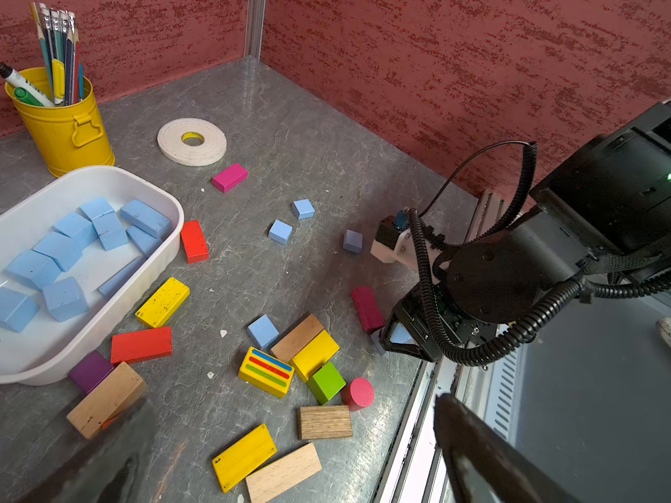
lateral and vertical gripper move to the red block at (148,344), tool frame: 6 inches to the left / 6 inches down
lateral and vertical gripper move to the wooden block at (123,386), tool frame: 7 inches to the left / 6 inches down
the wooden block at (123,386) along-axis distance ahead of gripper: 5 inches
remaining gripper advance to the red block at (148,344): 7 inches
